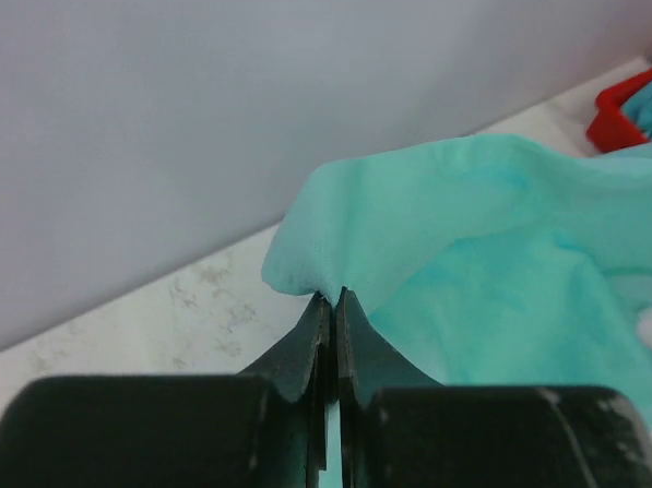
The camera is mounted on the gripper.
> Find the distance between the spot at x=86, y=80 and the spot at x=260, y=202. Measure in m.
~0.258 metres
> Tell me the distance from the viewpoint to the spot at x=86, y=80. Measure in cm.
The spot at x=86, y=80 sits about 31.1 centimetres away.
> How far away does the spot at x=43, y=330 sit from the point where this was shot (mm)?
Somewhere near 553 millimetres.
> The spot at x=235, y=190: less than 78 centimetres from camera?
Yes
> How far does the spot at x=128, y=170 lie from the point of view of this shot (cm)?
I'd say 40.1 centimetres.
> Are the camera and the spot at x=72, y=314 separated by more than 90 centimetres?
No
